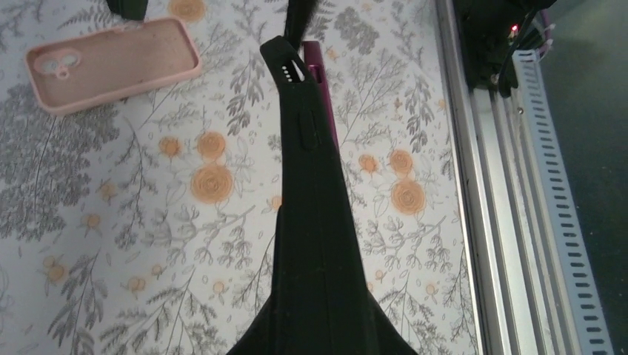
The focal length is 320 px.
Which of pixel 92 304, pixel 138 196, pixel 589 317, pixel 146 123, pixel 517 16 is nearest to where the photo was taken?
pixel 92 304

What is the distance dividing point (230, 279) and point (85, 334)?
0.382 feet

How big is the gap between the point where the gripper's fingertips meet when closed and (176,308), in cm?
22.4

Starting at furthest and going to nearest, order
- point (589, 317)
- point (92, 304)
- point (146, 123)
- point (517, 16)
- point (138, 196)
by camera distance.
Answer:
point (517, 16) > point (589, 317) > point (146, 123) > point (138, 196) > point (92, 304)

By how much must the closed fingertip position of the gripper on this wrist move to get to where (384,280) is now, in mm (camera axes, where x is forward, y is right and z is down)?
(216, 66, 67)

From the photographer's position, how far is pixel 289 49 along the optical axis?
0.125m

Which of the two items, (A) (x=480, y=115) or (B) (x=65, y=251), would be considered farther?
(A) (x=480, y=115)

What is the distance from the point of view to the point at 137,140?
30.8 cm

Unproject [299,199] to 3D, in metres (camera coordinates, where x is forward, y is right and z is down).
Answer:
(0.061, -0.003, 0.004)

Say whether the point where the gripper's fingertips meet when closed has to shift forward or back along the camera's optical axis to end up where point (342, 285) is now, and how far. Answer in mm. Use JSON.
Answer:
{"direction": "back", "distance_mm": 45}

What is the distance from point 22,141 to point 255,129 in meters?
0.208

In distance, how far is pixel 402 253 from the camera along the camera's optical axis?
324mm

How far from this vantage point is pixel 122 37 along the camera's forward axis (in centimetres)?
33.6

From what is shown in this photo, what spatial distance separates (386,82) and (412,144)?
84mm

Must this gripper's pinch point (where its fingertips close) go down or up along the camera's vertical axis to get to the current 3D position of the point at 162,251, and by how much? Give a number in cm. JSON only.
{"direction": "down", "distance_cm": 3.1}

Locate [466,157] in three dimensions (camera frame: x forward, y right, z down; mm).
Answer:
(376, 178, -22)

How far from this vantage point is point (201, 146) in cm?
31.8

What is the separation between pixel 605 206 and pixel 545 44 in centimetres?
23.6

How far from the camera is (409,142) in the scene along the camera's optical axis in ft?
1.208

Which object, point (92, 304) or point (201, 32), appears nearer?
point (92, 304)

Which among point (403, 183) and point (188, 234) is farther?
point (403, 183)

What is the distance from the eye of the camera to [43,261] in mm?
260

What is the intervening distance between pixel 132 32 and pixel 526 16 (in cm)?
45.3

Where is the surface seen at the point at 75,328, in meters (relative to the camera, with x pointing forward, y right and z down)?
(0.251, -0.190, 0.120)

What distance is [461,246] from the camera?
0.339 m

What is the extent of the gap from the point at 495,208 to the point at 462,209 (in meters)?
0.041

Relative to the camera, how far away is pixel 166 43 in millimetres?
344
